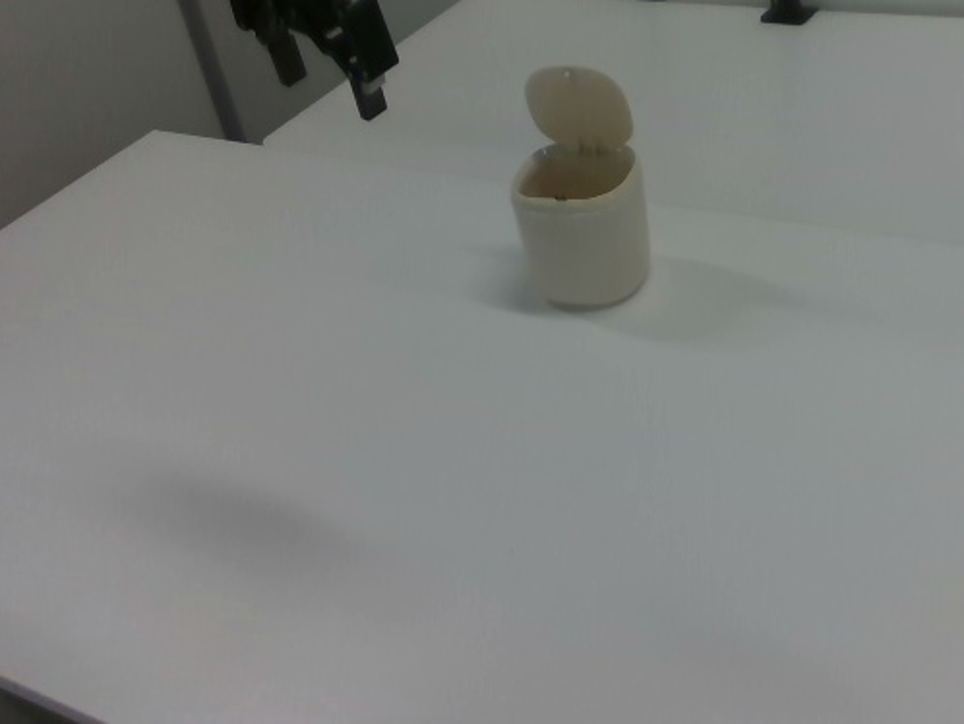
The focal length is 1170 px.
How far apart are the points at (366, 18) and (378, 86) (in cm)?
6.3
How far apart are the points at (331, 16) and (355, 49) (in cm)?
3.8
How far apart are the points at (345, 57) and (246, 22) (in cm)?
11.0
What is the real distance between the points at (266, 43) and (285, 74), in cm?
3.0
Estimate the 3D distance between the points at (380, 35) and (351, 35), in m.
0.022
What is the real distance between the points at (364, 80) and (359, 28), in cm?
4.9
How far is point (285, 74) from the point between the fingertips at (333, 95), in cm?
4.5
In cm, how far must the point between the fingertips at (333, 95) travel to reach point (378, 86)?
6.2
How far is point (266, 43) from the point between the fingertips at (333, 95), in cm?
6.3
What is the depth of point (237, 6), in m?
0.886
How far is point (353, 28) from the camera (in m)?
0.803
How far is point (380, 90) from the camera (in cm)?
86.2
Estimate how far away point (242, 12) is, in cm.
88.6
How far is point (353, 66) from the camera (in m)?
0.838
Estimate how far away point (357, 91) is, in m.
0.855
